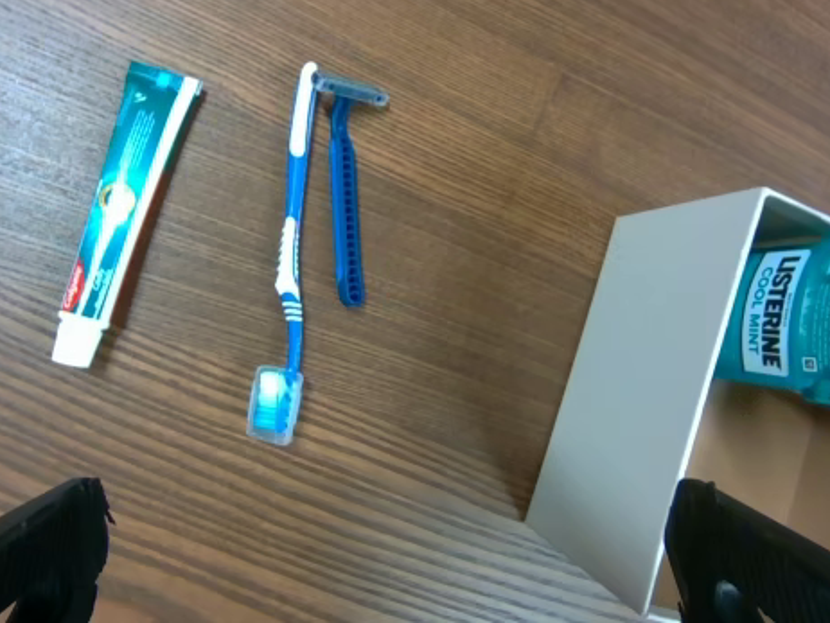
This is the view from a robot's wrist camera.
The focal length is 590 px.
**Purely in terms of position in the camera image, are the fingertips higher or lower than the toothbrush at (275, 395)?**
The fingertips are lower in the camera image.

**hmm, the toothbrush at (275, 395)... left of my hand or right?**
Hmm, left.

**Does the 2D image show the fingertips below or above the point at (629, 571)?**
The fingertips appear above the point at (629, 571) in the 2D image.

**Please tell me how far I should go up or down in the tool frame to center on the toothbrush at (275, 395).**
The gripper should go 9.3 cm down.

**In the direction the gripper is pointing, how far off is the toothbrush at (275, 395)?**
16.2 cm more.

